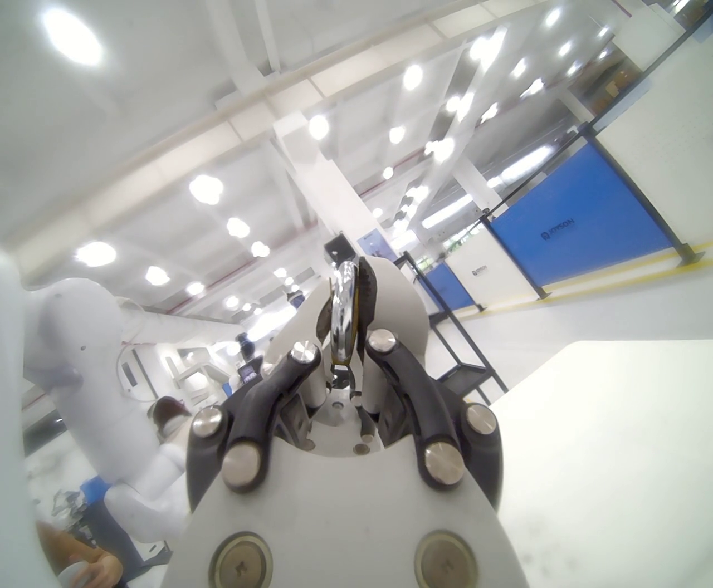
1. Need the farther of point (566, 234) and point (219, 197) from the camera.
point (219, 197)
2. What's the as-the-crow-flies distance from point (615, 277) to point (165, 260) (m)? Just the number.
5.86
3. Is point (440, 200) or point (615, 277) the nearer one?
point (615, 277)
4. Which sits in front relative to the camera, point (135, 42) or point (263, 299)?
point (135, 42)
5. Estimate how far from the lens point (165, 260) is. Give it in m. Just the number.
4.53
